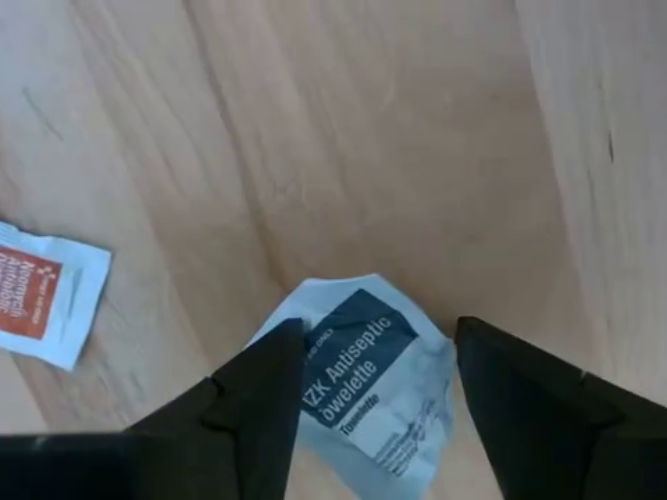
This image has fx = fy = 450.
<question>Range to the spot at pixel [414, 350]?</question>
<answer>10.3 centimetres</answer>
<question>Range to the white antiseptic packet at [366, 382]?</question>
<answer>10.4 centimetres</answer>
<question>Range to the table at [345, 153]?</question>
<answer>9.8 centimetres</answer>
<question>Range to the spot at pixel [368, 278]?</question>
<answer>10.1 centimetres</answer>
<question>Range to the spot at pixel [393, 385]?</question>
<answer>10.4 centimetres</answer>
<question>Range to the spot at pixel [305, 447]?</question>
<answer>11.1 centimetres</answer>
<question>Please tell me the depth of the spot at pixel [569, 260] as seen from the camera.</question>
<answer>10.1 centimetres</answer>
<question>For the log: distance between the white antiseptic packet at [366, 382] and the table at [345, 153]?</question>
<answer>5.2 centimetres</answer>
